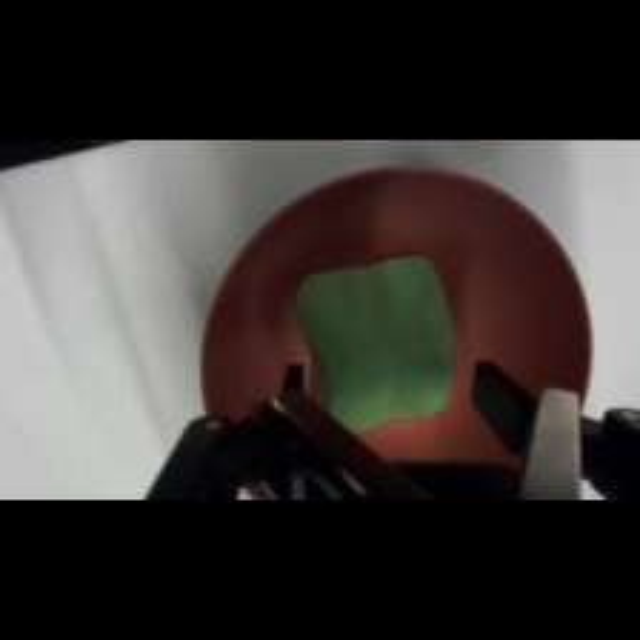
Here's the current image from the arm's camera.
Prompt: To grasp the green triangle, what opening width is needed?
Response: ~0.076 m.

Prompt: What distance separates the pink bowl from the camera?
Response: ~0.163 m.

